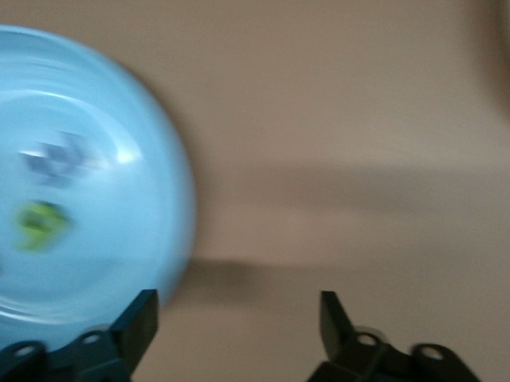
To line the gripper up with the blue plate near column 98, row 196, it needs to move 8.8cm to the left.
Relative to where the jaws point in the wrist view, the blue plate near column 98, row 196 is 5.8cm up.
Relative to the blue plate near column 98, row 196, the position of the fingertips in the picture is lower.
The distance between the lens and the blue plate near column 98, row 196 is 19.1cm.
